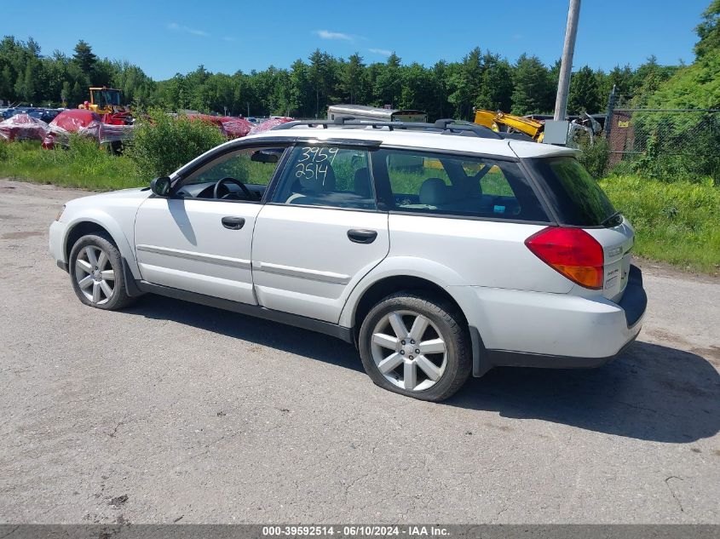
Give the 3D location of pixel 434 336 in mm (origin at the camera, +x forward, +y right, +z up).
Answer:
(4035, 493, -448)

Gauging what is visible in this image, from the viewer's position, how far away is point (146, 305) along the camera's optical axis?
592 cm

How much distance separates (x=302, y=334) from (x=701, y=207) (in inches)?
307

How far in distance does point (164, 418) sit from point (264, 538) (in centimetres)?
131

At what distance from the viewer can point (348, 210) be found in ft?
14.1

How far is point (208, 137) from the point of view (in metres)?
14.3

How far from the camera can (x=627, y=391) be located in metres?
4.37

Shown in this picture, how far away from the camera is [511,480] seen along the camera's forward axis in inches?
127

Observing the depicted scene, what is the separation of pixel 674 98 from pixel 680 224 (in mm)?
11399

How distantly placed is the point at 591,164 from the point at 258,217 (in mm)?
11635

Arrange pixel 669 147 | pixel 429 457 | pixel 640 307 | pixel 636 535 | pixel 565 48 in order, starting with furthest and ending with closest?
pixel 669 147 → pixel 565 48 → pixel 640 307 → pixel 429 457 → pixel 636 535

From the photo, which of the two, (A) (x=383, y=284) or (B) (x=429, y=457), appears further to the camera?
(A) (x=383, y=284)

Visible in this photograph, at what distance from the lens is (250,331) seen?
5.36m

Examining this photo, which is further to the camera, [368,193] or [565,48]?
[565,48]

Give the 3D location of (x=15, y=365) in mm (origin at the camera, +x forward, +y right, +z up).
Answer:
(4438, -2520, -705)

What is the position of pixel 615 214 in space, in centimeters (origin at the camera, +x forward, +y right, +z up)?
(435, 183, 40)

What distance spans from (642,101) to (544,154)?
64.6ft

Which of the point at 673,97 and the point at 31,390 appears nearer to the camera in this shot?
the point at 31,390

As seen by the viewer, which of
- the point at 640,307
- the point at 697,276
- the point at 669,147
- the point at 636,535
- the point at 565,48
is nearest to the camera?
the point at 636,535

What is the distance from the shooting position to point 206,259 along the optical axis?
16.1 feet

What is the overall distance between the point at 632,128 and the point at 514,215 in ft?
51.9

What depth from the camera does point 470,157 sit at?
13.3 feet

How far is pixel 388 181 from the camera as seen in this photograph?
14.1 feet
